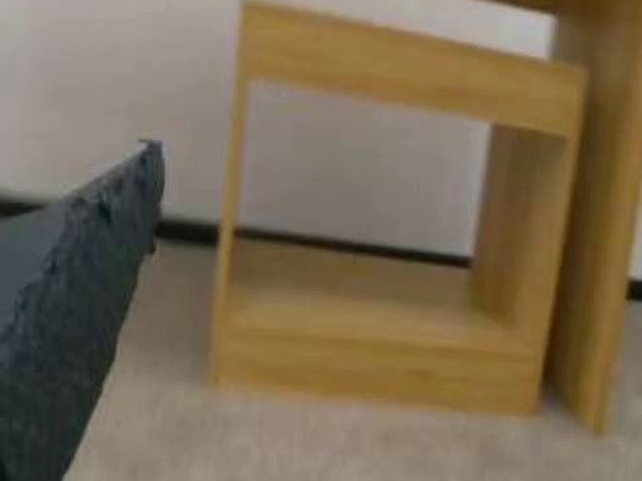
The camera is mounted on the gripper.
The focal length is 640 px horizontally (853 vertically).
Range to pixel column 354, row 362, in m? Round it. 1.05m
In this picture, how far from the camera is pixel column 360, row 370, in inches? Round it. 41in
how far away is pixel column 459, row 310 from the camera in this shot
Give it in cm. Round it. 119cm
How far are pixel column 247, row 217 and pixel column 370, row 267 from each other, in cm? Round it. 38cm
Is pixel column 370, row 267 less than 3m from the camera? yes
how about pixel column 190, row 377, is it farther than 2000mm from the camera no
